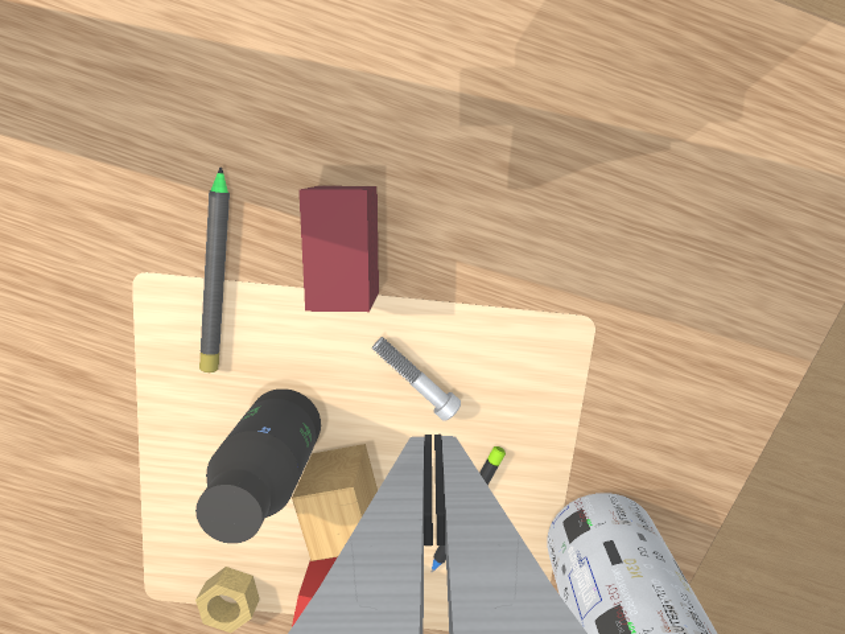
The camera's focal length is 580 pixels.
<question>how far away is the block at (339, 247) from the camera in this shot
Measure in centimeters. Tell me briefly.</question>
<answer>I'd say 27.6 cm.</answer>
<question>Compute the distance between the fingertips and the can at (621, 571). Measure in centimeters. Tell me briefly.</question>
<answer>The gap is 21.0 cm.</answer>
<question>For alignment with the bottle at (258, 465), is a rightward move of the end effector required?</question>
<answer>no</answer>
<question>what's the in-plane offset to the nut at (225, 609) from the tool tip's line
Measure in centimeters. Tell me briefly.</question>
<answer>Just 13.3 cm left and 22.1 cm down.</answer>
